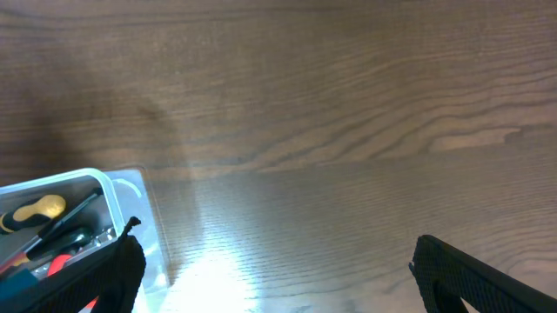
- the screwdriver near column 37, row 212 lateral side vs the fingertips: left
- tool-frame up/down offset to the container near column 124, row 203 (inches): down: 5.0
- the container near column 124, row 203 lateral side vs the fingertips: left
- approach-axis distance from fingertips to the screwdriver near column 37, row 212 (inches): 7.3
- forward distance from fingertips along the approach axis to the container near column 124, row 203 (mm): 220
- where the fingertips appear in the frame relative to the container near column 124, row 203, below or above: below
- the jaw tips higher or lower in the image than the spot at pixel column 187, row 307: higher
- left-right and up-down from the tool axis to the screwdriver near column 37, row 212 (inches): left: 10.6, then down: 4.7
